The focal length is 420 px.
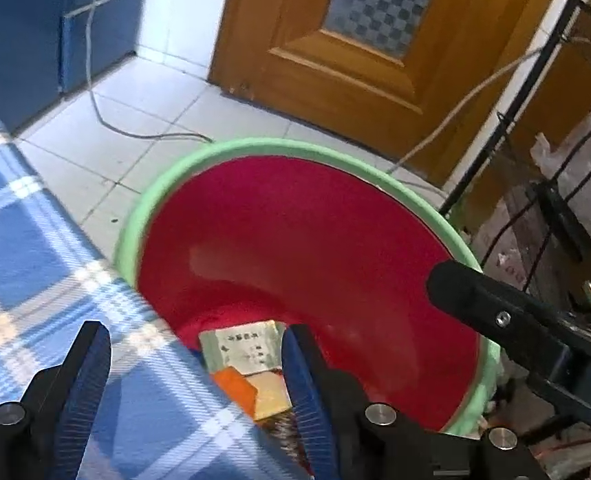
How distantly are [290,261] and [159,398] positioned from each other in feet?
0.864

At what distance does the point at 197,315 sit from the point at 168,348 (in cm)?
28.5

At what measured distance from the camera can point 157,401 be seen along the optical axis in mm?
147

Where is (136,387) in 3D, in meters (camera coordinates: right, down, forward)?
(-0.058, 0.057, 0.147)

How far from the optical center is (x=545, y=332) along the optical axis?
0.111 metres

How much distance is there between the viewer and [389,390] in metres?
0.357

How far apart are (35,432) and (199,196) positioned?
227mm

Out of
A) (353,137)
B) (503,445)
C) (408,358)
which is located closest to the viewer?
(503,445)

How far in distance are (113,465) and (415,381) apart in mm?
253

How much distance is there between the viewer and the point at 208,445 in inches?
5.65

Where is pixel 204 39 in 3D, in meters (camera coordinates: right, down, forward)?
(-0.268, -0.643, 1.231)

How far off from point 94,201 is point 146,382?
84.0 centimetres

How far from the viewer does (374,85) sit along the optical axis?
46.42 inches

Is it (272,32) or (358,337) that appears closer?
(358,337)

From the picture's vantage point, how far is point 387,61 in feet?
3.673

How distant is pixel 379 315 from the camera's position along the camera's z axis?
15.07 inches

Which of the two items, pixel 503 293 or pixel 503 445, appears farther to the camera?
pixel 503 293

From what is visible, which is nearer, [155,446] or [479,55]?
[155,446]

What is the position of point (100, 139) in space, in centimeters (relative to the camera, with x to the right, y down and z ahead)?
(-50.3, -26.5, 100.0)

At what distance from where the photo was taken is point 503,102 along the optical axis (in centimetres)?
112.4

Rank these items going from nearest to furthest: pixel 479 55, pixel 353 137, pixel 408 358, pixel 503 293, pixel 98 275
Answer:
pixel 503 293 < pixel 98 275 < pixel 408 358 < pixel 479 55 < pixel 353 137

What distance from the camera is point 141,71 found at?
4.094 ft

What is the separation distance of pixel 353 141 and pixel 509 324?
4.173 ft
